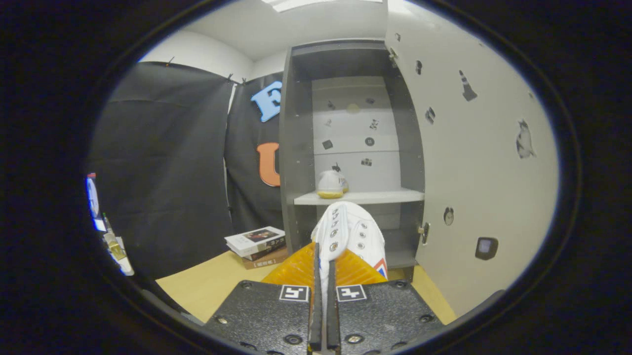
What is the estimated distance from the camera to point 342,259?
112mm

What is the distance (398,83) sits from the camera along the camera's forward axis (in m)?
0.399

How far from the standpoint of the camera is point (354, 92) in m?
0.608

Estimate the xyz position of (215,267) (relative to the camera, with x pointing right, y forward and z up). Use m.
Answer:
(-0.417, 0.447, -0.376)

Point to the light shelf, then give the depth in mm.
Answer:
(375, 197), 372 mm

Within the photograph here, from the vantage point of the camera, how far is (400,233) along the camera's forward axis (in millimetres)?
498

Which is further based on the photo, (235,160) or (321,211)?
(235,160)

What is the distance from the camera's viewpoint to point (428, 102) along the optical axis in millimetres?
245

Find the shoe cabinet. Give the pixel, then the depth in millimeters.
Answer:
[296,148], 453 millimeters

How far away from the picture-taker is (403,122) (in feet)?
1.527

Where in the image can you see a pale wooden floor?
(207,286)

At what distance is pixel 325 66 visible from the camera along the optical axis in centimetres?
49.0

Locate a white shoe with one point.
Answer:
[353, 230]

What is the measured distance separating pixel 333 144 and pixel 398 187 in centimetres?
32.8

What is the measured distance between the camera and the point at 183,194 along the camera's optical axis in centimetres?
67.8

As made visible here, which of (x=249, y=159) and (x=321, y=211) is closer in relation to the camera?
(x=321, y=211)

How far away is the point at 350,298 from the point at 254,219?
986 mm

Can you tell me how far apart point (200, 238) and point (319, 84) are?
118.4 cm

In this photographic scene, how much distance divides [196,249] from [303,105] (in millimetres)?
1056

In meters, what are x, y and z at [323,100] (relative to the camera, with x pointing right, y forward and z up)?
(0.008, 0.644, 0.432)

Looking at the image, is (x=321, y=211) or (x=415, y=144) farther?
(x=321, y=211)
